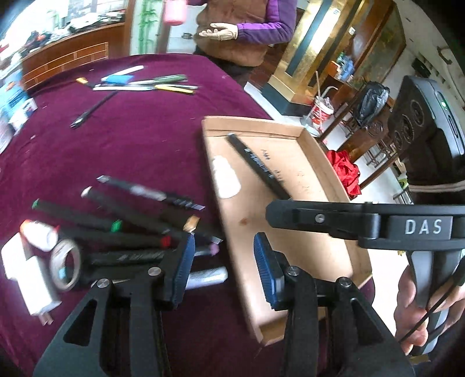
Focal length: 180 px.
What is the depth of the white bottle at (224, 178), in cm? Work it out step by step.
Physical span ≈ 6.0 cm
Edges: (217, 155), (231, 197)
Span in the image = √((231 - 217)² + (197 - 155)²) = 44 px
Distance from the camera = focal length · physical span / span in the image = 180 · 6.0 / 44 = 24.5 cm
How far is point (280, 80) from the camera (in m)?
1.793
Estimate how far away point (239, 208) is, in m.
0.232
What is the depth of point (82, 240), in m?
0.148
